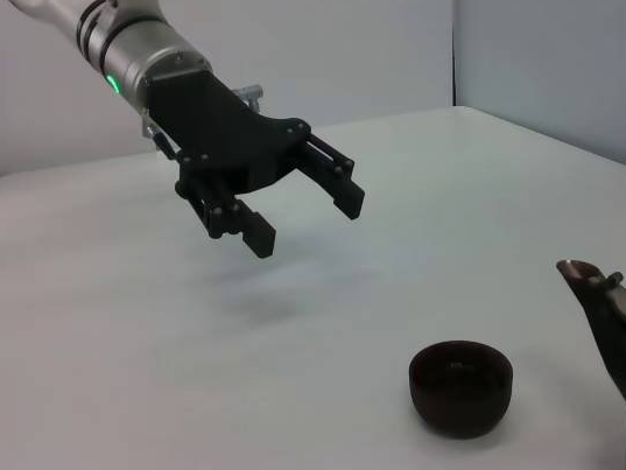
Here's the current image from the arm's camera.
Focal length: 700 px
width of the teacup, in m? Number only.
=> 0.048
